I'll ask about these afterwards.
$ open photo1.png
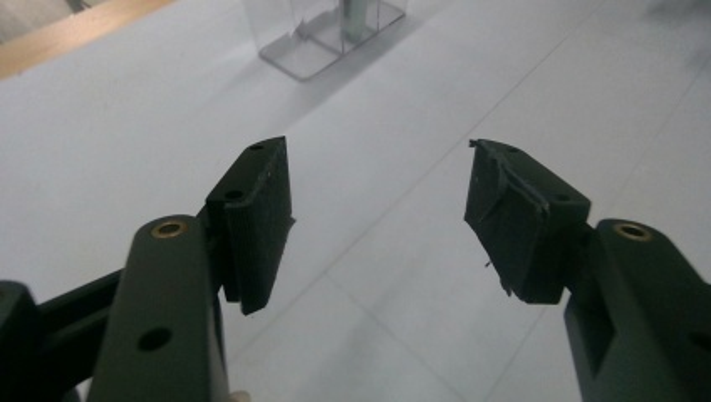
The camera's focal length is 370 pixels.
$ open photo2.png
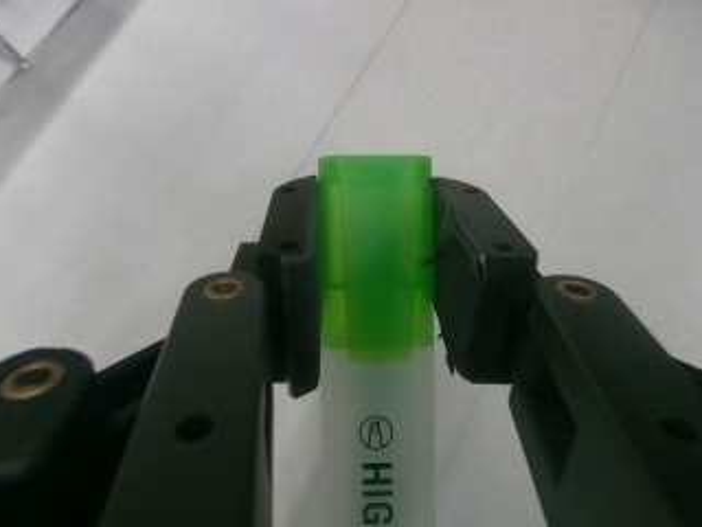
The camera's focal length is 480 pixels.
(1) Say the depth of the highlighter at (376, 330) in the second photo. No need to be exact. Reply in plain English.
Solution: The z-distance from the camera to the highlighter at (376, 330) in the second photo is 0.09 metres.
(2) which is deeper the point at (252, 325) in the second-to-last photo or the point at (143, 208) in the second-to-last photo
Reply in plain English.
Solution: As for the point at (252, 325) in the second-to-last photo and the point at (143, 208) in the second-to-last photo, the farther away is the point at (143, 208) in the second-to-last photo.
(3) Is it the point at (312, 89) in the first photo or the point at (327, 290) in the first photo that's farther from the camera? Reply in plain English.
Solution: Of the point at (312, 89) in the first photo and the point at (327, 290) in the first photo, the more distant from the viewpoint is the point at (312, 89) in the first photo.
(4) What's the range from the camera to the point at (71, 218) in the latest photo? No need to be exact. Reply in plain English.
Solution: In camera coordinates, the point at (71, 218) in the latest photo has a depth of 0.17 metres.
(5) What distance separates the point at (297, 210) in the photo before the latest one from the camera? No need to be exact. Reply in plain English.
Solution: The scene depth at the point at (297, 210) in the photo before the latest one is 0.21 metres.
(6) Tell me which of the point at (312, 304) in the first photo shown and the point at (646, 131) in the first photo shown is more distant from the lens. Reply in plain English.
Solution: For the point at (312, 304) in the first photo shown versus the point at (646, 131) in the first photo shown, the deeper object is the point at (646, 131) in the first photo shown.
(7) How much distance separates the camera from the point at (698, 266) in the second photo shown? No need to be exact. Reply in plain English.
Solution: The distance between the lens and the point at (698, 266) in the second photo shown is 0.17 metres.
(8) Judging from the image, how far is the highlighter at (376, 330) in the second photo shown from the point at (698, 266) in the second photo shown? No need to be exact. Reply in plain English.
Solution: The highlighter at (376, 330) in the second photo shown and the point at (698, 266) in the second photo shown are 0.15 metres apart.
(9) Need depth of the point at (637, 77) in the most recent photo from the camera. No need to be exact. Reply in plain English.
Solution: The range from the camera to the point at (637, 77) in the most recent photo is 0.19 metres.
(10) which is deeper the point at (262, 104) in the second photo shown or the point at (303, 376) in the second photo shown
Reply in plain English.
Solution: Of the point at (262, 104) in the second photo shown and the point at (303, 376) in the second photo shown, the one with the larger depth is the point at (262, 104) in the second photo shown.
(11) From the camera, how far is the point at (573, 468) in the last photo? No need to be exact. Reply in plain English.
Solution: The distance between the lens and the point at (573, 468) in the last photo is 0.06 metres.
